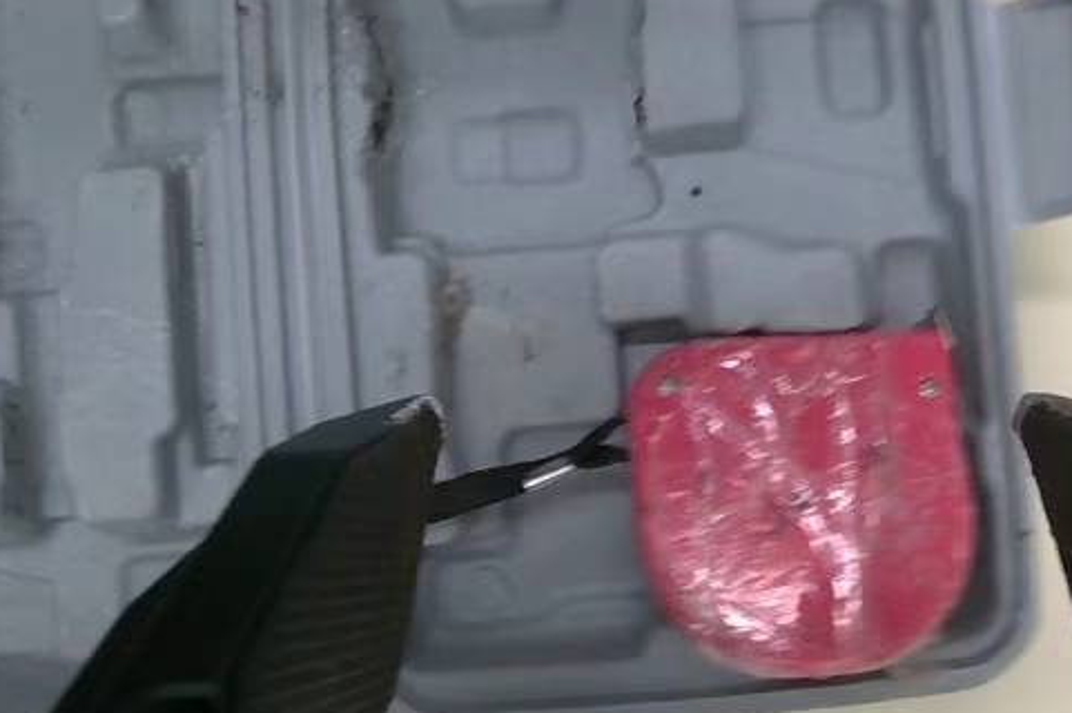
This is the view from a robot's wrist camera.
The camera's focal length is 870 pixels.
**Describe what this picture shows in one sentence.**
A shiny red, rounded object with a black strap sits in the corner of a grey molded plastic tray or case, with dark gripper fingers on either side of it.

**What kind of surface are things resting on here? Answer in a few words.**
A grey molded plastic case

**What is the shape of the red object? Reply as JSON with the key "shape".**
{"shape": "flat along the top edge and rounded at the bottom, like a D on its side"}

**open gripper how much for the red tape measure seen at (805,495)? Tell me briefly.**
I'd estimate 2.2 inches.

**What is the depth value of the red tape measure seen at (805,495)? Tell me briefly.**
That's 5.6 inches.

